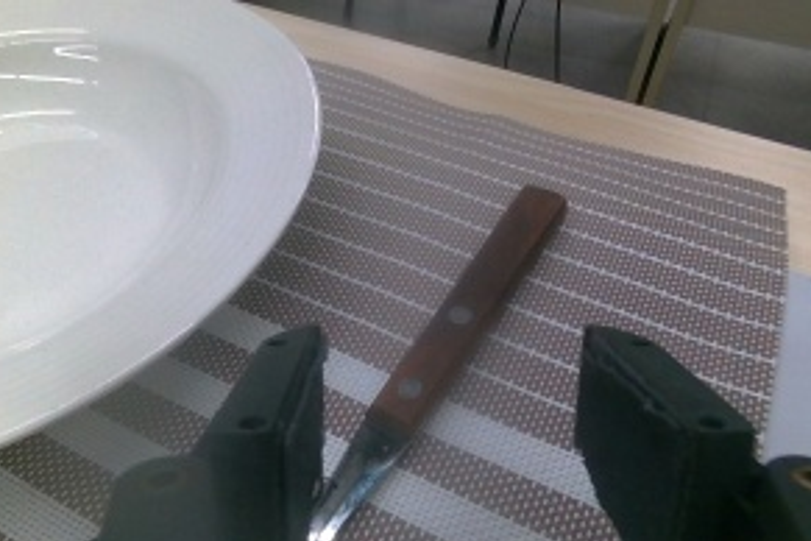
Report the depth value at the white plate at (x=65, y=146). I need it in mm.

210

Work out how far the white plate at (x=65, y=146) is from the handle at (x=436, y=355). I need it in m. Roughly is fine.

0.15

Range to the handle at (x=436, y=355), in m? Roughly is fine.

0.15

